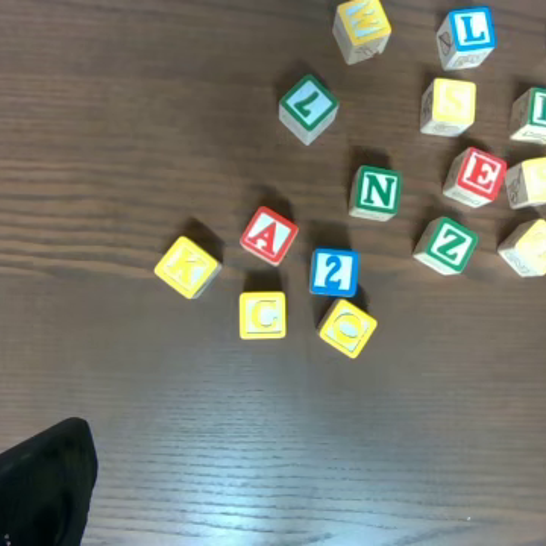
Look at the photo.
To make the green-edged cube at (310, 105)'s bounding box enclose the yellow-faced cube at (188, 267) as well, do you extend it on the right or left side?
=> left
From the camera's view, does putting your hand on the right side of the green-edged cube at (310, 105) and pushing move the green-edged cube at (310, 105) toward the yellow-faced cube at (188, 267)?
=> yes
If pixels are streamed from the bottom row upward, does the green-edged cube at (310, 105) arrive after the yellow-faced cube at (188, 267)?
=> yes
